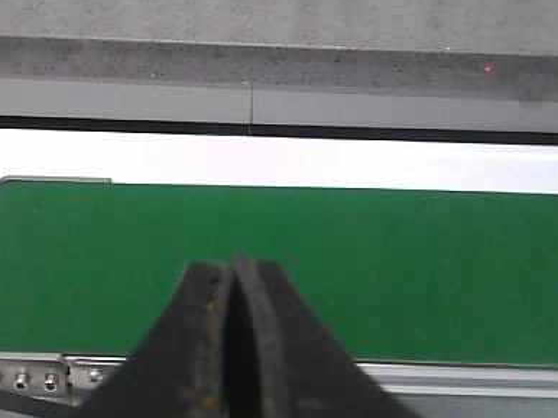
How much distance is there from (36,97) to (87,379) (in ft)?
1.18

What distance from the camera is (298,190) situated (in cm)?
48.5

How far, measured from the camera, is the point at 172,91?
2.109 feet

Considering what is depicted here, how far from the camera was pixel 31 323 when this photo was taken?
377mm

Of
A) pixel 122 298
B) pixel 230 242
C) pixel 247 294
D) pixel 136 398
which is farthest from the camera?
pixel 230 242

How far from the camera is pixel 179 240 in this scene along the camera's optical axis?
43.7 centimetres

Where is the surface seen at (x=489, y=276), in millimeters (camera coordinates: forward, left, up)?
(428, -121, -39)

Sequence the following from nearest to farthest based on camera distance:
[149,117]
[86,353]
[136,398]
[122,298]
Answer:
[136,398] < [86,353] < [122,298] < [149,117]

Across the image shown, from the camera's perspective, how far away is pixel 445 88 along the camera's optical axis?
2.098ft

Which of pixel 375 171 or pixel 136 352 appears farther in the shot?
pixel 375 171

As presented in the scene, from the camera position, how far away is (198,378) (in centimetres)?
8.1

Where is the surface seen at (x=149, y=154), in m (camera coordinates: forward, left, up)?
(0.632, 0.117, 0.049)

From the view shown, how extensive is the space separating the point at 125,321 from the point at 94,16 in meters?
0.36

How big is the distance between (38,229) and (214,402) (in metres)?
0.39

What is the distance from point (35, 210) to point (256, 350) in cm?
39.0

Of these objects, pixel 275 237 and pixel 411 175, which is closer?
pixel 275 237

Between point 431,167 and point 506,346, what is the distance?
0.28 meters

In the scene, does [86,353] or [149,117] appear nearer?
[86,353]

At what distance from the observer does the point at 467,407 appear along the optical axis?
1.444 ft

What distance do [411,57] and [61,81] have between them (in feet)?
1.03

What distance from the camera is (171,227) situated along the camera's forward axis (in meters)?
0.45

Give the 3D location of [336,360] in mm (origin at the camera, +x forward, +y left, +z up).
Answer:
(87, -7, -18)

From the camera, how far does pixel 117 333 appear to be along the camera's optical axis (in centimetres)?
37.5
